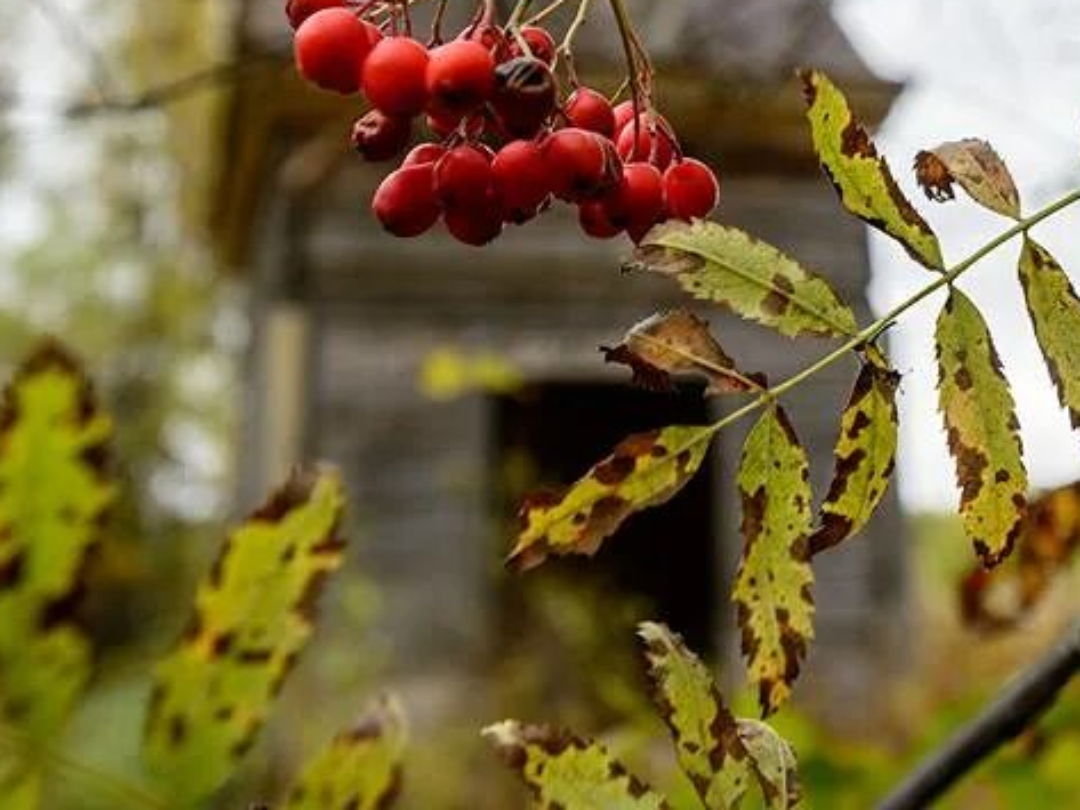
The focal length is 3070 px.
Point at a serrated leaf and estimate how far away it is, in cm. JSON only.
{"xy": [37, 535], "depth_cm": 50.2}
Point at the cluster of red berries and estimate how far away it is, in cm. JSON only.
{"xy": [489, 128], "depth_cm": 51.8}
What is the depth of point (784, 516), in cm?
49.2
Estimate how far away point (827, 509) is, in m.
0.49
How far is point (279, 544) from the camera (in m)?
0.51
